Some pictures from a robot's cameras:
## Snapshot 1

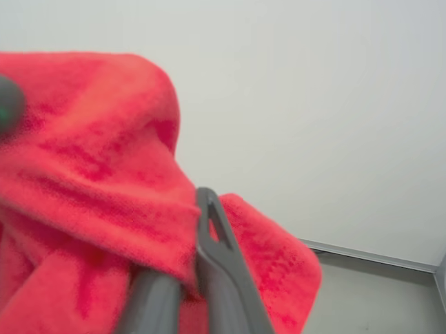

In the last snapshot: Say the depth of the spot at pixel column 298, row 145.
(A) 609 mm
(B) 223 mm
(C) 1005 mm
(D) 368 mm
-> (A) 609 mm
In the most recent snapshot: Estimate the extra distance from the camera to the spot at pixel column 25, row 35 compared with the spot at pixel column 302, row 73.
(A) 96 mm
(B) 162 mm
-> (A) 96 mm
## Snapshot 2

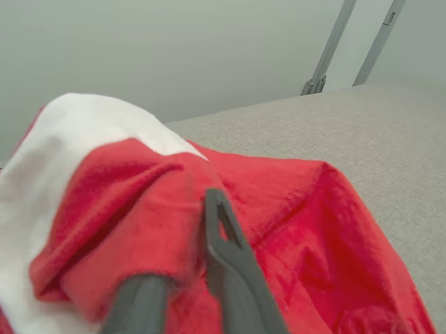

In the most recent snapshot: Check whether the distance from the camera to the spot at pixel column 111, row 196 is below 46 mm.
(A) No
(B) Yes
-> (A) No
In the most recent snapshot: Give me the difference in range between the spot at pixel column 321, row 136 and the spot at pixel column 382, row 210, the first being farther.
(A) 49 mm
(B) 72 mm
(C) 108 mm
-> (C) 108 mm
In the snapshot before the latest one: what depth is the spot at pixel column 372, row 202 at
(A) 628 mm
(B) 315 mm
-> (A) 628 mm
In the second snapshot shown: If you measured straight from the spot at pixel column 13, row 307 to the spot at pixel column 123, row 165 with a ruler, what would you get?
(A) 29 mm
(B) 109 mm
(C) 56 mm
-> (C) 56 mm
